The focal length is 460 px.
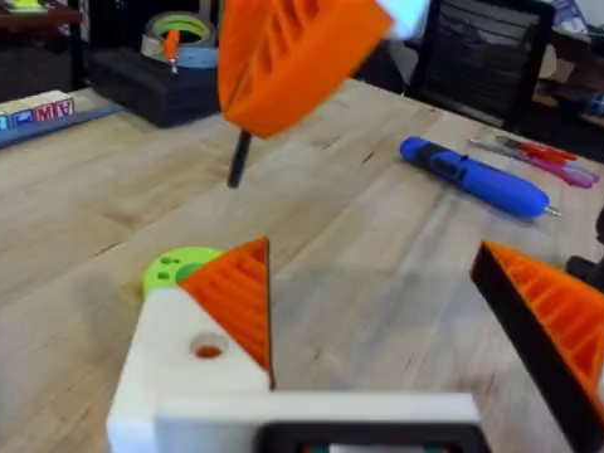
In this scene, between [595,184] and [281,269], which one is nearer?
[281,269]

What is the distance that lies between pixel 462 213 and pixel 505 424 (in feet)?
1.009

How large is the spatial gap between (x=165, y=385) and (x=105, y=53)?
69.0 cm

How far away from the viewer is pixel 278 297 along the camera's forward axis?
1.329ft

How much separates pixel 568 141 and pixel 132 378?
6.241ft

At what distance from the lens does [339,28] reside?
12.0 centimetres

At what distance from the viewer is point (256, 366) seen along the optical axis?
0.101 metres

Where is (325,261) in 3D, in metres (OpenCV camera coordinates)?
(0.023, 0.035, 0.463)

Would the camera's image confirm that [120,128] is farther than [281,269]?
Yes

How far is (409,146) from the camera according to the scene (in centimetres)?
68.3

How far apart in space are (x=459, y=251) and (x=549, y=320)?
0.417 meters

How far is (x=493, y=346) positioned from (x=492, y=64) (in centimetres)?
145.0

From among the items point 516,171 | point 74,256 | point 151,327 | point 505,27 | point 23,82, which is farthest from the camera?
point 23,82

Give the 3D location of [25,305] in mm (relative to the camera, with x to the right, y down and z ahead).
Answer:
(-213, 61, 338)

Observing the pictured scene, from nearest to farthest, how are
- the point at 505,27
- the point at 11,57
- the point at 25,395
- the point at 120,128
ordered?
1. the point at 25,395
2. the point at 120,128
3. the point at 505,27
4. the point at 11,57

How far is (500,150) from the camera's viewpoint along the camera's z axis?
2.639 feet

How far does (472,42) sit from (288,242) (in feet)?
4.810

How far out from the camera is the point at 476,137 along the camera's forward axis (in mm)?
838

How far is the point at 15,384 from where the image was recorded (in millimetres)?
285

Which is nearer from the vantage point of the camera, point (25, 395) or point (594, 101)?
point (25, 395)

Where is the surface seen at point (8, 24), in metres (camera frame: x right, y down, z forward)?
(-0.829, -0.570, 1.236)

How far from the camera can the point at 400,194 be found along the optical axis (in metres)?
0.613

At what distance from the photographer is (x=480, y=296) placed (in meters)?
0.471
